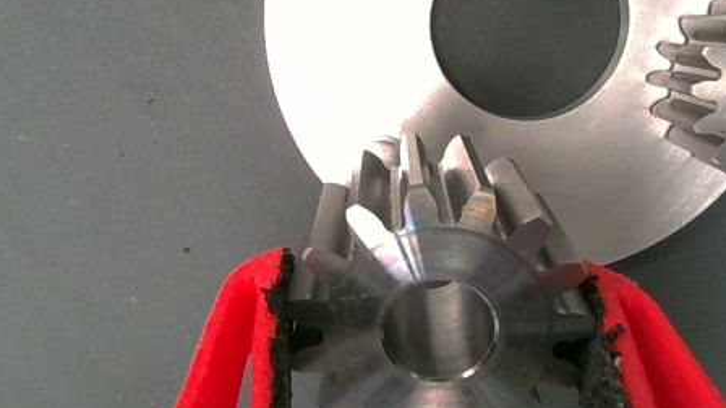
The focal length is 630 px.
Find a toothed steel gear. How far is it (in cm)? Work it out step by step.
Position in the image: (439, 305)
Endpoints: (305, 257), (582, 339)
Apparent size = sqrt((582 - 305)^2 + (339 - 257)^2) = 289 px
Physical size: about 3.8 cm
Distance from the camera = focal length * physical size / apparent size = 630 * 3.8 / 289 = 8.3 cm
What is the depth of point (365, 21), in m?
0.159
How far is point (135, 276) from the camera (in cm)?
18.3
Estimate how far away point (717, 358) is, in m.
0.178
